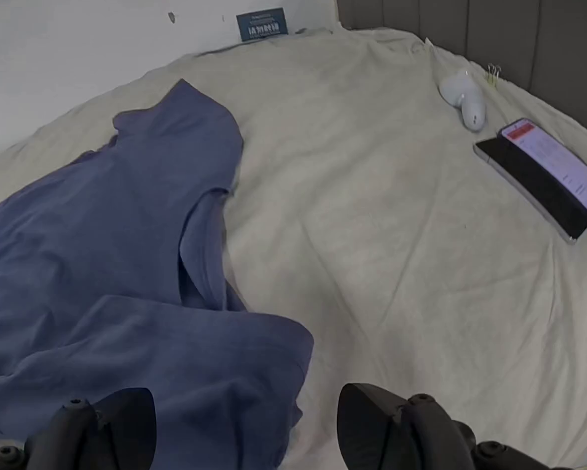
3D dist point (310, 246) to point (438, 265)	9.5 centimeters
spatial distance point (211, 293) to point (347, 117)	26.1 centimeters
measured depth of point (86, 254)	21.4 centimeters
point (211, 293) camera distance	18.3 centimeters
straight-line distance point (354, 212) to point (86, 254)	24.3 centimeters
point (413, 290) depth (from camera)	17.8 centimeters
